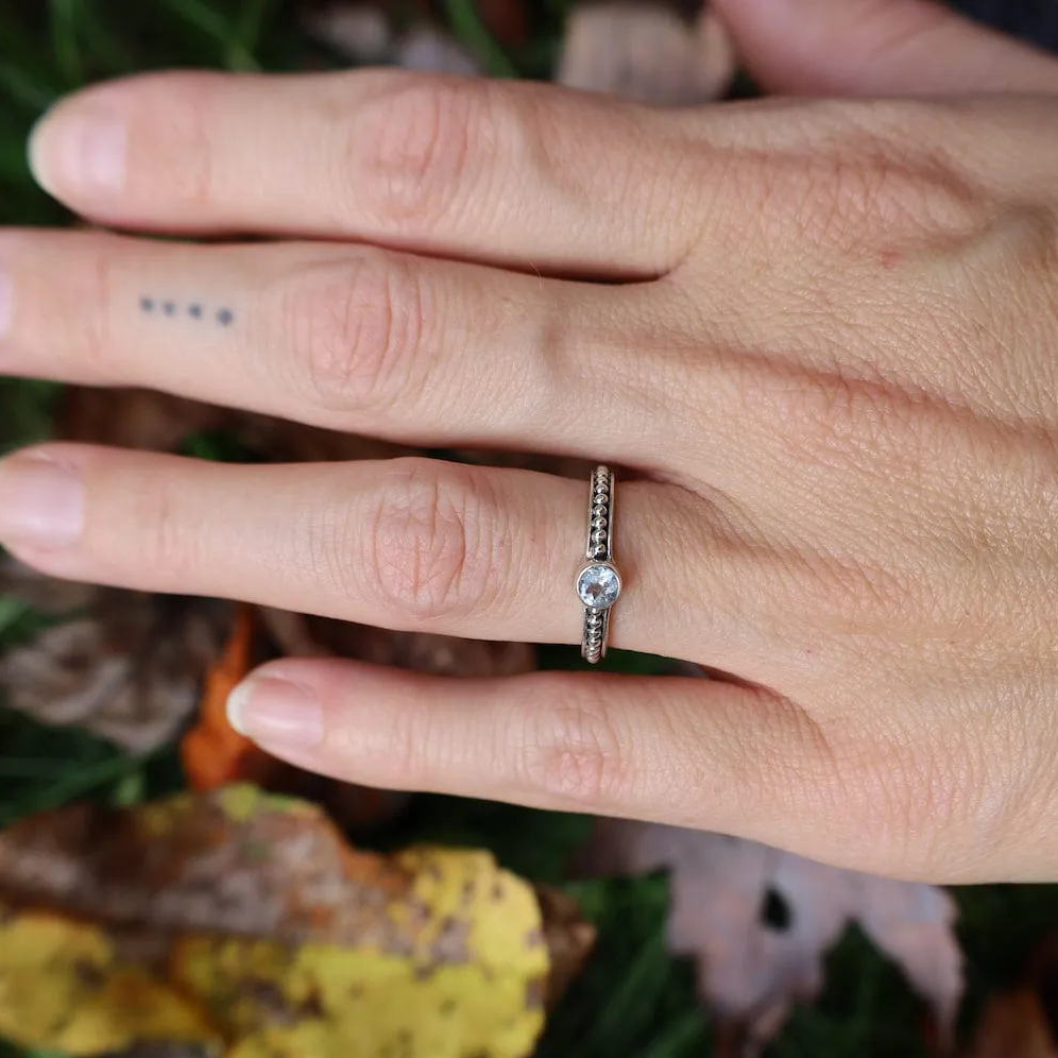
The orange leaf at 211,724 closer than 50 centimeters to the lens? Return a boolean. true
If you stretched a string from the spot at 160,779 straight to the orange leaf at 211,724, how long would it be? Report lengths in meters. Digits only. 0.012
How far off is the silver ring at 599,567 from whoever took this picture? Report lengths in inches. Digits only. 7.0
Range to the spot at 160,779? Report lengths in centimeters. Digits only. 20.5
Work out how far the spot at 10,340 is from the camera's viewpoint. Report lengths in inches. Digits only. 7.6
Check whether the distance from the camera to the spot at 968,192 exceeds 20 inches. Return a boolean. false
